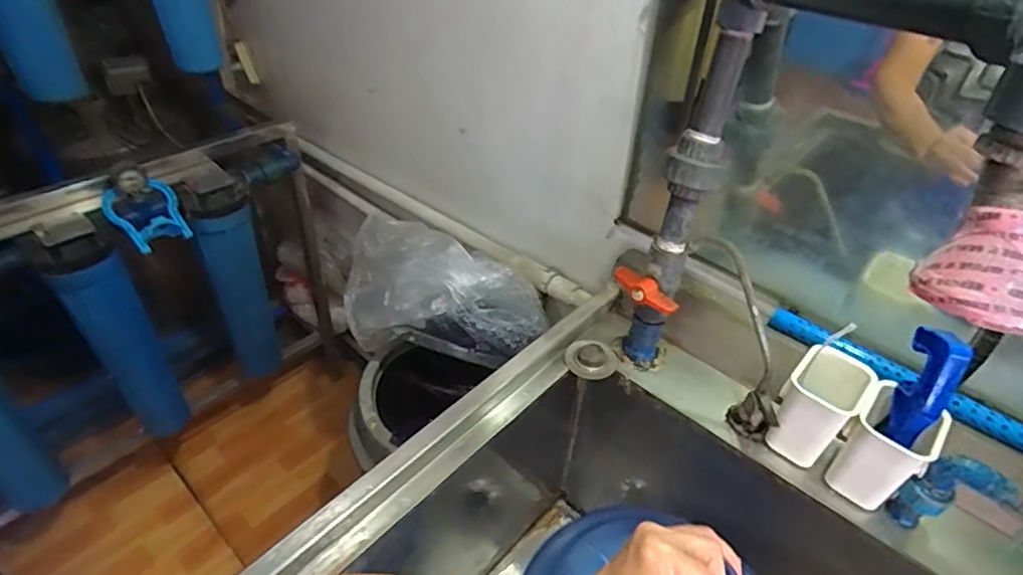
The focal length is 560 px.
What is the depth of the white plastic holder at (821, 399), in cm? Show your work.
Edges: (849, 355), (786, 460)
True span ≈ 13.8 cm
Span in the image = √((849 - 786)² + (460 - 355)²) = 122 px
Depth = focal length · true span / span in the image = 560 · 13.8 / 122 = 63.3 cm
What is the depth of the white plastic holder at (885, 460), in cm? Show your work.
Edges: (896, 382), (836, 492)
True span ≈ 13.3 cm
Span in the image = √((896 - 836)² + (492 - 382)²) = 125 px
Depth = focal length · true span / span in the image = 560 · 13.3 / 125 = 59.6 cm
